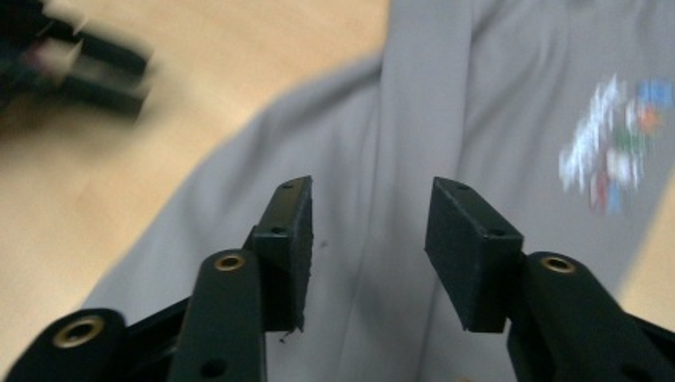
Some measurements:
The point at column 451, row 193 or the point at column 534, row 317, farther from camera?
the point at column 451, row 193

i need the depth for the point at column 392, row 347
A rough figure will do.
approximately 15 cm

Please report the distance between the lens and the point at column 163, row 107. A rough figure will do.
approximately 24 cm

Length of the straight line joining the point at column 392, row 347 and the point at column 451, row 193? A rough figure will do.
approximately 9 cm

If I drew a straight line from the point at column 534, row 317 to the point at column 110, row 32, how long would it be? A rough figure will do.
approximately 35 cm

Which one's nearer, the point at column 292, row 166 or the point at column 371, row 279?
the point at column 371, row 279

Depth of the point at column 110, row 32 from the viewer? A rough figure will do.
approximately 29 cm

